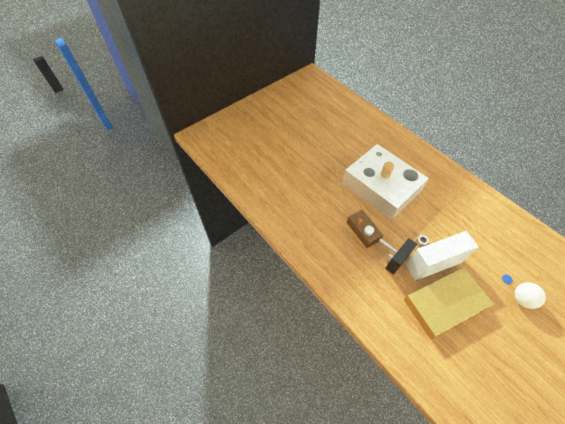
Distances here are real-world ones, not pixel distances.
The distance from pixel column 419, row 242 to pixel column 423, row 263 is 0.109 metres.
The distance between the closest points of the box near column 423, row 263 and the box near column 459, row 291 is 0.017 metres.
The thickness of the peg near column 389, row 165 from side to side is 0.027 metres.
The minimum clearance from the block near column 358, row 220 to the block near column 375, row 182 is 0.047 metres.
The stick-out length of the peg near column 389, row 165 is 0.036 metres.
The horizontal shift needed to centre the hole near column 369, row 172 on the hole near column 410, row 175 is 0.110 metres.
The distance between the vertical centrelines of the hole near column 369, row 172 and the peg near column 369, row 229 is 0.166 metres.
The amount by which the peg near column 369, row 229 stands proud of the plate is 0.009 metres.
